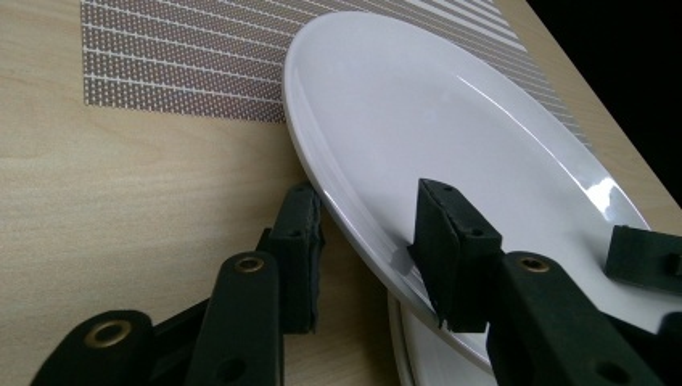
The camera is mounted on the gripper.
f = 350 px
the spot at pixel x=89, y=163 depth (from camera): 10.8 cm
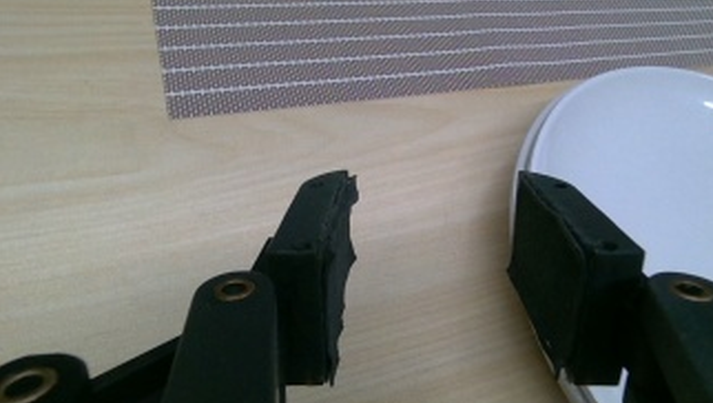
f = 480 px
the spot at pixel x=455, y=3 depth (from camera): 25.6 cm
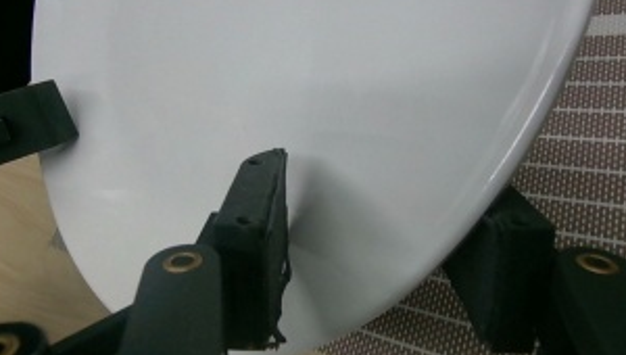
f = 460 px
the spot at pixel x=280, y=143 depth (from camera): 10.7 cm
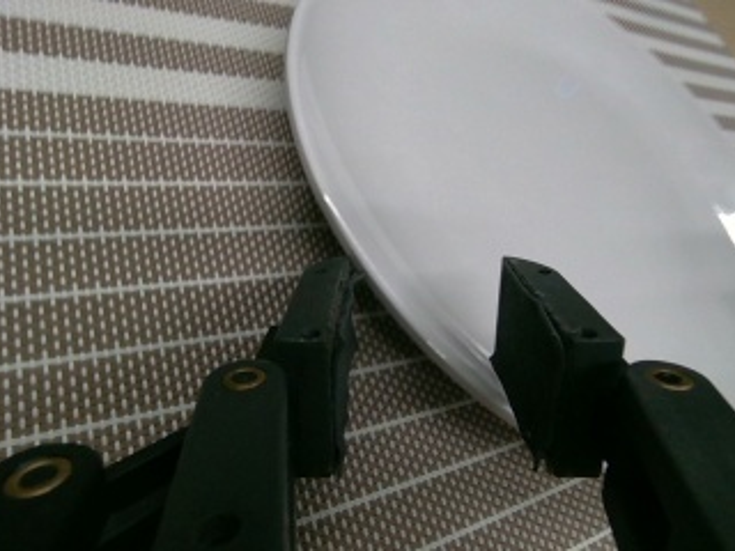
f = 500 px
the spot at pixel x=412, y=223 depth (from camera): 12.2 cm
